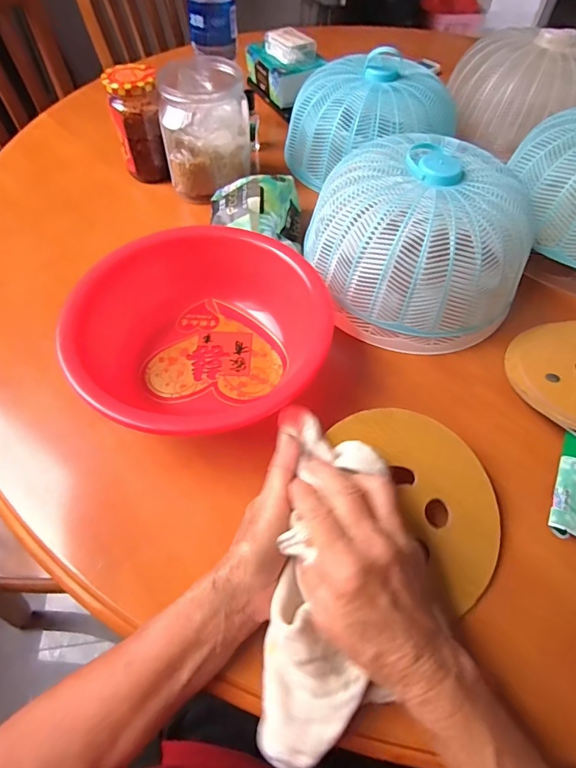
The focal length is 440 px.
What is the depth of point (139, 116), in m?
0.55
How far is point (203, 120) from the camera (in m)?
0.51
